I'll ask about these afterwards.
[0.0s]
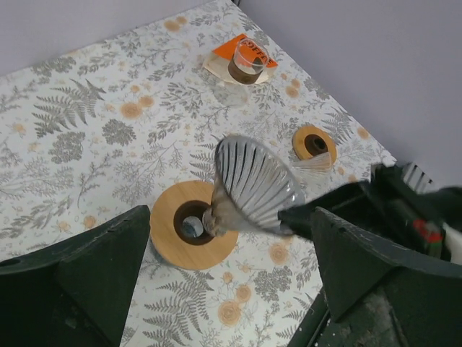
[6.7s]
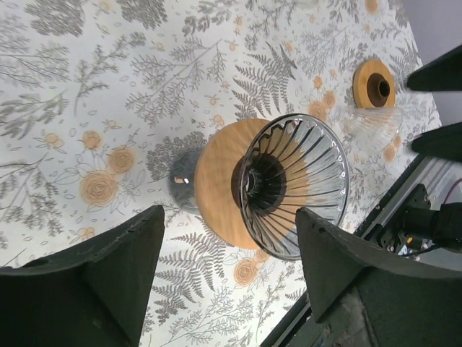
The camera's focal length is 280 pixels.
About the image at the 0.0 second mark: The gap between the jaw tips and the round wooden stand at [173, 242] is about 22cm.
